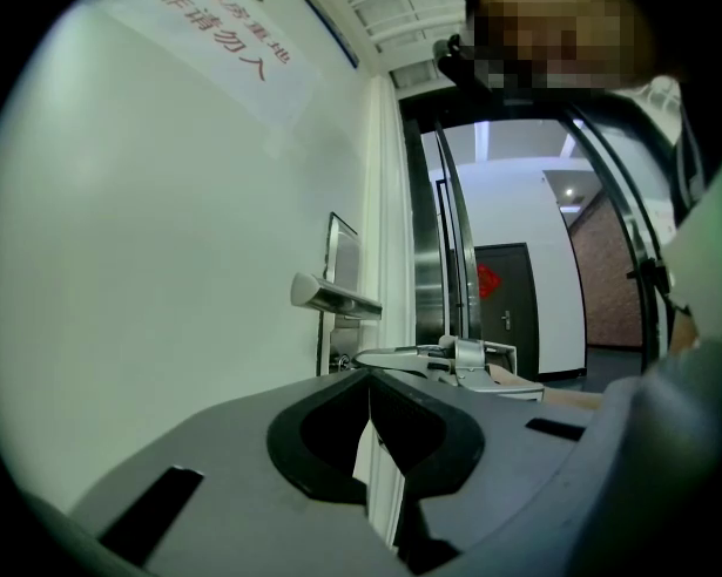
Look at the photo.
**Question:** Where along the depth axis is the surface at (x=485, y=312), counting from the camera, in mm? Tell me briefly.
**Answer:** It's roughly 3349 mm from the lens.

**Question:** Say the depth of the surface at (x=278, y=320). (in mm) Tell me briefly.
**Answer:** Looks like 156 mm.

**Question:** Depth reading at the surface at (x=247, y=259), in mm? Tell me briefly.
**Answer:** Depth: 132 mm.

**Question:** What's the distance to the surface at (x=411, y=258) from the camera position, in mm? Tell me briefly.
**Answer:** Estimated at 409 mm.

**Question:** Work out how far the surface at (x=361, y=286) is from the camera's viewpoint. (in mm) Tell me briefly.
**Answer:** About 285 mm from the camera.

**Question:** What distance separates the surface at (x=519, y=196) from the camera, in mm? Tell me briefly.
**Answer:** Approximately 3137 mm.

